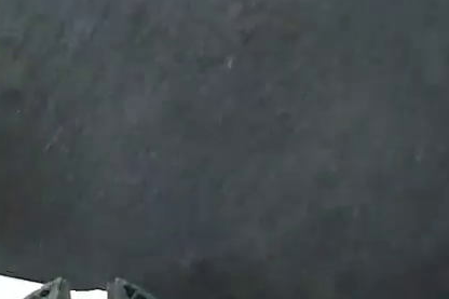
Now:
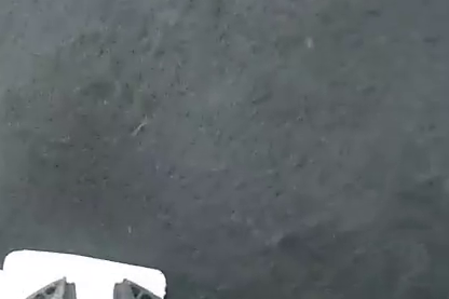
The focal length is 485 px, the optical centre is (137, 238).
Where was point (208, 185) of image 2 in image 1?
[125, 201]
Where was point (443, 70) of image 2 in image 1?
[359, 97]
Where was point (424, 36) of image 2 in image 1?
[342, 61]
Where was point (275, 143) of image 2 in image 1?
[193, 161]
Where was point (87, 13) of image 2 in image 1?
[1, 12]
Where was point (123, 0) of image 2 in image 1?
[39, 1]
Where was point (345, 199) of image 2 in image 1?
[261, 221]
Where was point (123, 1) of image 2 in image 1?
[39, 3]
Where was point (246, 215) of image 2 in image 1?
[162, 234]
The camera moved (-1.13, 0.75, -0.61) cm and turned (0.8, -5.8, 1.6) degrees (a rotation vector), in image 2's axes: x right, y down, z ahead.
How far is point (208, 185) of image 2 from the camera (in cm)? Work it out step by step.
In image 1: (125, 201)
Lens distortion: small
Without the rotation = (125, 201) rotated by (-0.8, 5.8, -1.6) degrees = (173, 207)
Disparity in x = 173 - 208 = -35 px
Pixels from centre = 173 - 137 = 36 px
Depth = (focal length * move right - pixels from centre * move ahead) / disparity = (485 * (-1.13) - 36 * (-0.61)) / (-35) = (-548.05 - (-21.96)) / (-35) = -526.09 / (-35) = 15.0 cm
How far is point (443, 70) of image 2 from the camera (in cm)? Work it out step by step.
In image 1: (359, 97)
Lens distortion: small
Without the rotation = (359, 97) rotated by (-0.8, 5.8, -1.6) degrees = (416, 90)
Disparity in x = 416 - 443 = -27 px
Pixels from centre = 416 - 137 = 279 px
Depth = (focal length * move right - pixels from centre * move ahead) / disparity = (485 * (-1.13) - 279 * (-0.61)) / (-27) = (-548.05 - (-170.19)) / (-27) = -377.86 / (-27) = 14.0 cm
